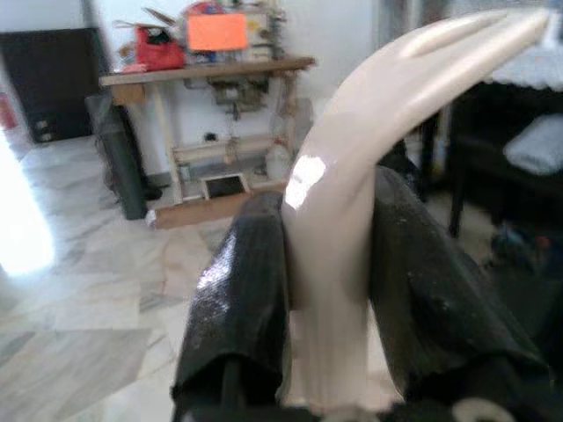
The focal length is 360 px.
(1) Which lies at the greater depth: the surface at x=18, y=394 or the cream dustpan handle seen at x=353, y=185?
Solution: The surface at x=18, y=394 is the more distant one.
(2) quick q: the surface at x=117, y=387 under 60 inches from the cam? (Y/N)
Solution: Y.
(3) How far from the camera would you say the surface at x=358, y=178 is? Give it in inches.
Solution: 2.6 inches from the camera.
